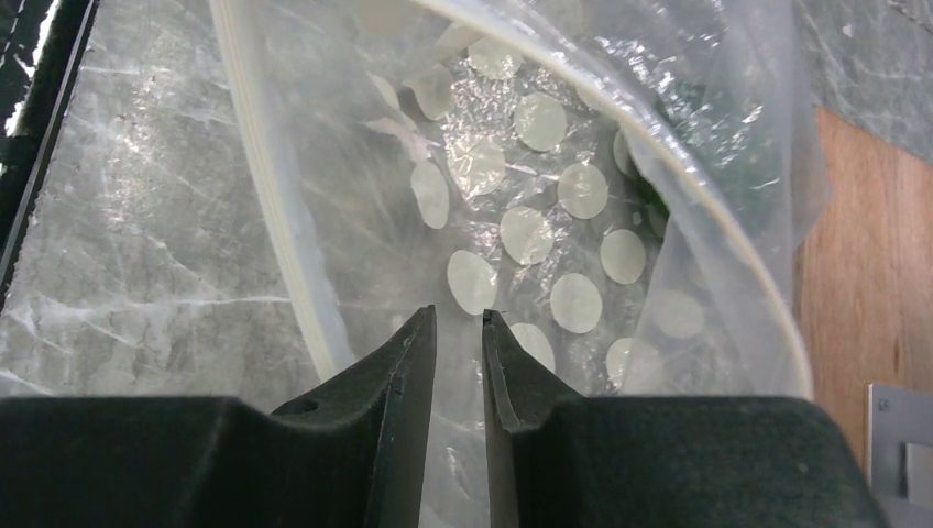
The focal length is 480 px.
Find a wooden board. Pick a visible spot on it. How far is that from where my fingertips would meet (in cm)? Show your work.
Where the fingertips would meet: at (456, 321), depth ≈ 14.9 cm
Wooden board: at (866, 252), depth ≈ 31.2 cm
Ahead = object depth − fingertip depth = 31.2 − 14.9 = 16.3 cm
Right of the fingertips ≈ 26.5 cm
Down from the fingertips ≈ -2.5 cm
Distance = √(ahead² + right² + down²) = √(16.3² + 26.5² + (-2.5)²) = 31.2 cm
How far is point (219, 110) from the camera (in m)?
0.19
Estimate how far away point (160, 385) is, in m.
0.17
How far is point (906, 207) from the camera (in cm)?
33.5
